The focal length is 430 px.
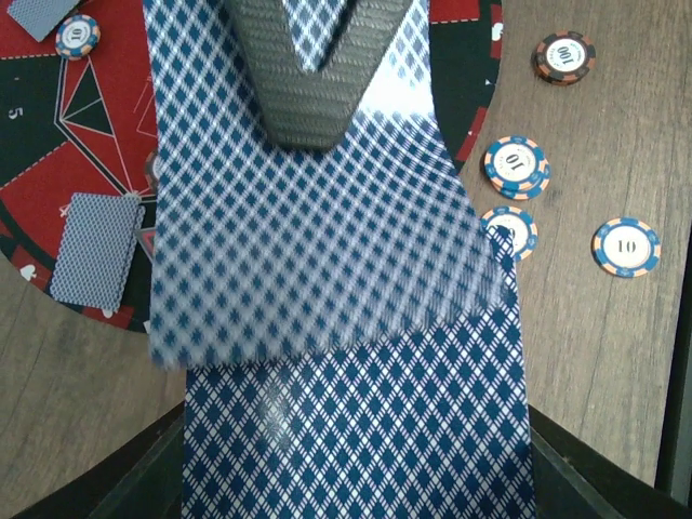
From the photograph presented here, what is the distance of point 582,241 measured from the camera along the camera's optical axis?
283 mm

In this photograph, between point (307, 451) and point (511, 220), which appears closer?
point (307, 451)

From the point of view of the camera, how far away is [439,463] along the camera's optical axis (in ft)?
0.227

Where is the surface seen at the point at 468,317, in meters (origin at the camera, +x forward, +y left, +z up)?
(0.074, -0.021, -0.009)

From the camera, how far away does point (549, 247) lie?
0.936 feet

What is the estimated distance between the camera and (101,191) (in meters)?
0.347

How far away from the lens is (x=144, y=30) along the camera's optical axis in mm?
371

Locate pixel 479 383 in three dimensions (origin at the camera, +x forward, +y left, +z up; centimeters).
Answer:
(7.1, -2.2, -2.0)

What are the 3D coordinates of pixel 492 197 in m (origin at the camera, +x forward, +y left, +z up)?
(0.298, -0.100, 0.046)

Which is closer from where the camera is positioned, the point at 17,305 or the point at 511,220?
the point at 511,220

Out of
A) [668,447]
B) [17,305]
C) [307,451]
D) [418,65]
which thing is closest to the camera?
[307,451]

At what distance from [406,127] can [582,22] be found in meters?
0.307

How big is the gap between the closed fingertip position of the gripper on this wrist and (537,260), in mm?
231

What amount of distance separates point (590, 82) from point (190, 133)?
318 mm

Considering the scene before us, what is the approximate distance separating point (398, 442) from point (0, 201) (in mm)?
436

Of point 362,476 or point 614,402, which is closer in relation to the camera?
point 362,476

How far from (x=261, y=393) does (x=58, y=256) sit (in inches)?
13.66

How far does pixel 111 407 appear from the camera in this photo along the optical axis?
1.030 ft

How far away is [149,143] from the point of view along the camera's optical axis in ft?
1.144

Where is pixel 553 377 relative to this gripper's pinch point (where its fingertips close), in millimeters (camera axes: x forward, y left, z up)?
(175, -130, -39)

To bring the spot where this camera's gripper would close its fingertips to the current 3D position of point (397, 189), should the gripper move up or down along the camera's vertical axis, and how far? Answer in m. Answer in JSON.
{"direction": "up", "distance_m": 0.049}

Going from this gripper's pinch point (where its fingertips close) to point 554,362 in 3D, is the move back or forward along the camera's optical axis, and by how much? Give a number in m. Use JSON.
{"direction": "forward", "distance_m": 0.177}

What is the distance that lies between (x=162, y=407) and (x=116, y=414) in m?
0.038

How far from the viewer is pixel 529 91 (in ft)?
1.008

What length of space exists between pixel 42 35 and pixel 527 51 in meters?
0.415

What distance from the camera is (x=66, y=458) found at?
31.2 centimetres

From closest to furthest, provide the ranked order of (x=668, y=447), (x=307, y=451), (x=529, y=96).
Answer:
(x=307, y=451), (x=668, y=447), (x=529, y=96)
